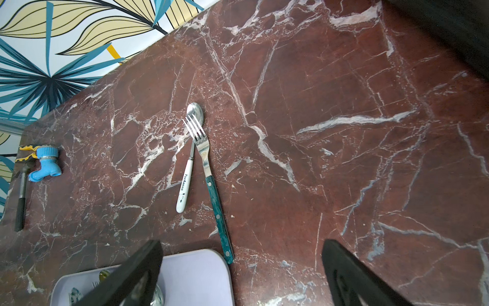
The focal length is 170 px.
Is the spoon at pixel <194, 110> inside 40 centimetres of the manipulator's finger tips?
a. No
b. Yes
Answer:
b.
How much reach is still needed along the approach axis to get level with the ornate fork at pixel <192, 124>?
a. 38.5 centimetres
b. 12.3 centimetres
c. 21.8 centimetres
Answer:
c.
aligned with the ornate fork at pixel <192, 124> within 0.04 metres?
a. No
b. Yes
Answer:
a.
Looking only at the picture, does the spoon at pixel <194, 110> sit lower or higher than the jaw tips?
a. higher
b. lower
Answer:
a.
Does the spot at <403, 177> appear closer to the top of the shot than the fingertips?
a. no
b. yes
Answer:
b.
